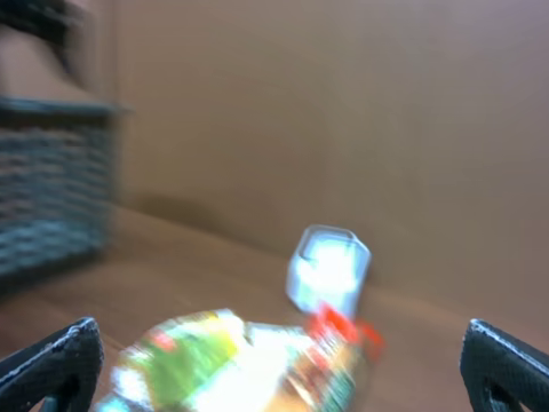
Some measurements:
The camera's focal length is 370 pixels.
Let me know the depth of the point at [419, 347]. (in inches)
19.2 inches
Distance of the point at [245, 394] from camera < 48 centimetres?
Yes
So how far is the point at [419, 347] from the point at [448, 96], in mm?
363 millimetres
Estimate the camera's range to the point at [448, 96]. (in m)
0.550 metres
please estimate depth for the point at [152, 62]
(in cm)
86.4 centimetres
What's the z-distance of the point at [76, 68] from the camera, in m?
0.361 metres
